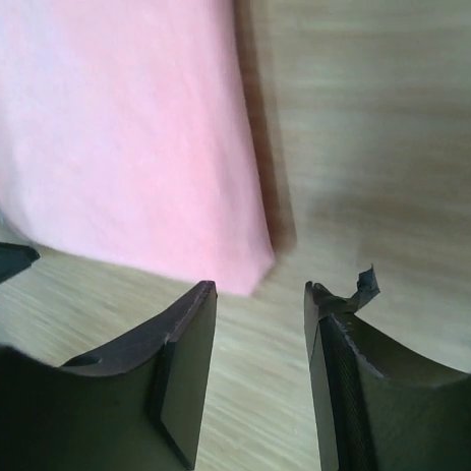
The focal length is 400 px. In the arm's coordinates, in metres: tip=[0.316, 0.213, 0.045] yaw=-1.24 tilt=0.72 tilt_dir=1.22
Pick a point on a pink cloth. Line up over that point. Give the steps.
Pink cloth: pixel (103, 109)
Going straight down, the gripper lands at: (302, 258)
Gap right in the image ~ -0.095 m
Gap up in the image ~ 0.058 m
Image right, in the arm's axes = (cos(yaw), sin(yaw)) = (cos(-1.24), sin(-1.24)) = (0.325, -0.946)
Image up, in the arm's axes = (-sin(yaw), cos(yaw)) = (0.946, 0.325)
Move = gap right * image right + gap up * image up = -0.095 * (0.325, -0.946) + 0.058 * (0.946, 0.325) = (0.024, 0.109) m
Target = tip + move = (0.316, 0.213) + (0.024, 0.109) = (0.340, 0.322) m
Distance to move = sqrt(0.024**2 + 0.109**2) = 0.112 m
Lined up already (within 0.02 m)? 0.112 >= 0.02, so no
